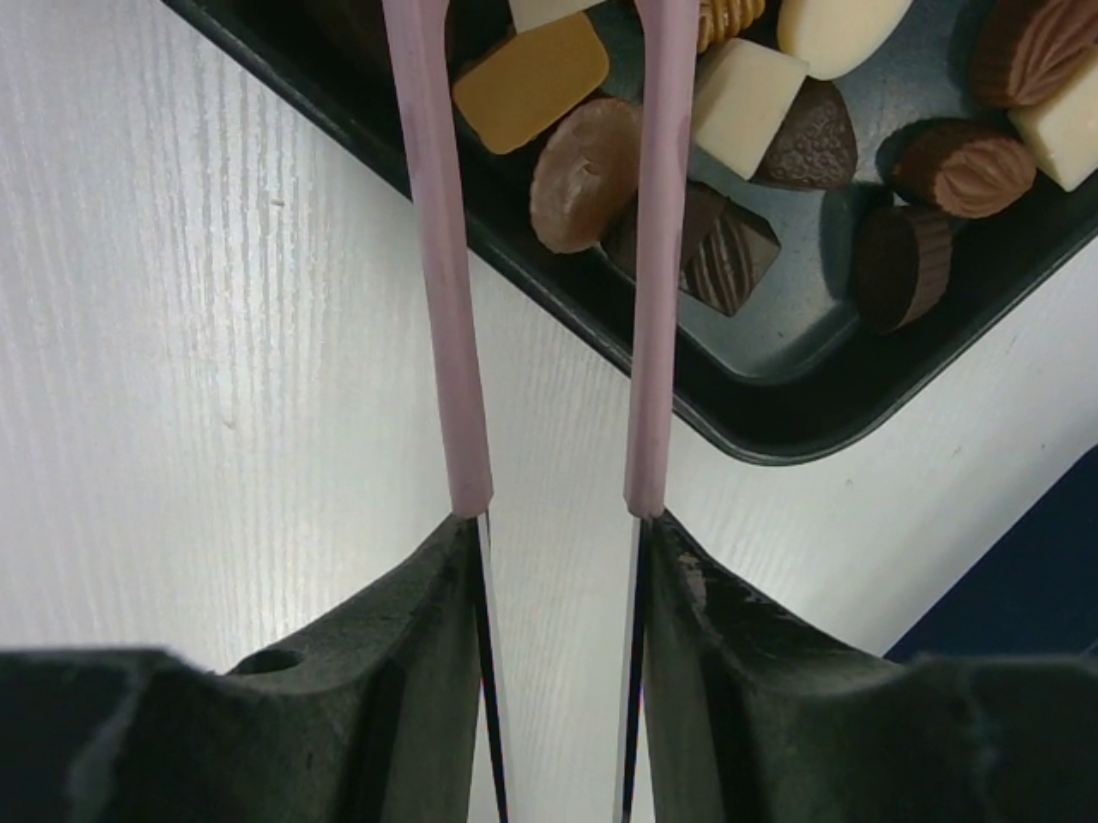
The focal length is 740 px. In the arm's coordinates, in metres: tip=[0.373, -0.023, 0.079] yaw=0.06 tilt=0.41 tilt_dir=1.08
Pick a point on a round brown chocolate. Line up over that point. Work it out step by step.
Round brown chocolate: pixel (587, 170)
Where the gripper would land: (508, 360)
Error right in the picture ≈ 0.017 m
Error up in the picture ≈ 0.054 m
Picture right, in the arm's axes = (cos(yaw), sin(yaw)) = (cos(0.06), sin(0.06)) = (0.998, 0.060)
Picture up, in the arm's axes = (-sin(yaw), cos(yaw)) = (-0.060, 0.998)
Move = error right × picture right + error up × picture up = 0.017 × (0.998, 0.060) + 0.054 × (-0.060, 0.998) = (0.014, 0.055) m
Target = tip + move = (0.373, -0.023) + (0.014, 0.055) = (0.387, 0.032) m
Distance to move = √(0.014² + 0.055²) = 0.057 m
Lined up already (within 0.02 m)? 0.057 ≥ 0.02, so no
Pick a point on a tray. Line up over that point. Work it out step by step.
Tray: pixel (788, 378)
Where the gripper would land: (508, 360)
Error right in the picture ≈ 0.086 m
Error up in the picture ≈ -0.016 m
Picture right, in the arm's axes = (cos(yaw), sin(yaw)) = (cos(0.06), sin(0.06)) = (0.998, 0.060)
Picture up, in the arm's axes = (-sin(yaw), cos(yaw)) = (-0.060, 0.998)
Move = error right × picture right + error up × picture up = 0.086 × (0.998, 0.060) + (-0.016) × (-0.060, 0.998) = (0.087, -0.011) m
Target = tip + move = (0.373, -0.023) + (0.087, -0.011) = (0.460, -0.034) m
Distance to move = √(0.087² + (-0.011)²) = 0.088 m
Lined up already (within 0.02 m)? 0.088 ≥ 0.02, so no
